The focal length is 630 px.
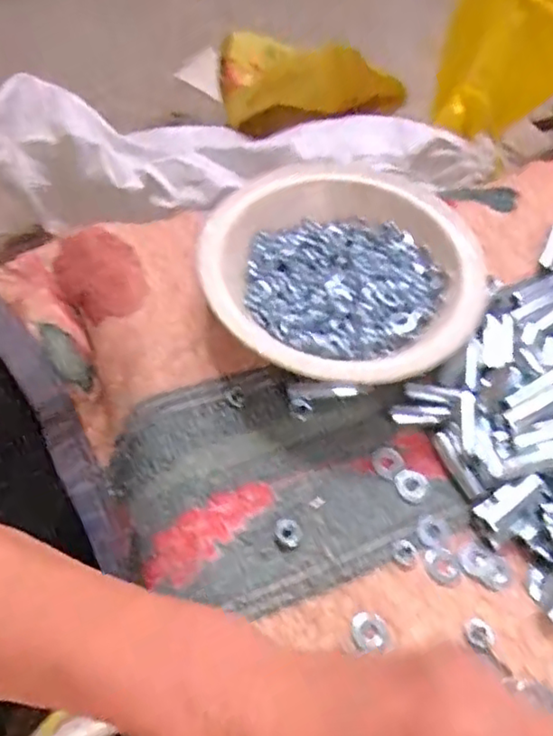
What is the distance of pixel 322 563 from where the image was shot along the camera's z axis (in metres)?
0.332

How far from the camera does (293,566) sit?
0.328 meters

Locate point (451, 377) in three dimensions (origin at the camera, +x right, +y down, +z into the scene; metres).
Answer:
(0.109, 0.006, 0.391)

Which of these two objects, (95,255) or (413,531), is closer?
(413,531)

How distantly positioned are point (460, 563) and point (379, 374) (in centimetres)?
11.2

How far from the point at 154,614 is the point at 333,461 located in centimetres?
17.3

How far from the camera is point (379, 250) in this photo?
421mm

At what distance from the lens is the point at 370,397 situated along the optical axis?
381mm

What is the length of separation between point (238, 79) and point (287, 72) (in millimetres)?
80

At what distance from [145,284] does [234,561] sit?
18.7 cm

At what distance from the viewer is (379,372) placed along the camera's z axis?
1.135 feet

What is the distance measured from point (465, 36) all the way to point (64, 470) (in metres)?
0.889

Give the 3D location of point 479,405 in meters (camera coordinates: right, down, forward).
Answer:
(0.122, 0.022, 0.377)

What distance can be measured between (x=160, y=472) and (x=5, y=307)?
0.149 m

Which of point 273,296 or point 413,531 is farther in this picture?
point 273,296

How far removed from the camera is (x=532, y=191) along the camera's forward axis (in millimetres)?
492

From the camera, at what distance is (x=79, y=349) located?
0.408 meters

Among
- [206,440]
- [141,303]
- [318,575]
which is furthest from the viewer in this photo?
[141,303]

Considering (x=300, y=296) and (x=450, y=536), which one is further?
(x=300, y=296)

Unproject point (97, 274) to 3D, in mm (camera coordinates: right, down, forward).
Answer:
(-119, -62, 418)

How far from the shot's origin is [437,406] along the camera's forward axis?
37.8 cm

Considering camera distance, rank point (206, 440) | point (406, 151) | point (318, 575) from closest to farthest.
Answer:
point (318, 575) < point (206, 440) < point (406, 151)

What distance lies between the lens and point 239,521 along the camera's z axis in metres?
0.340
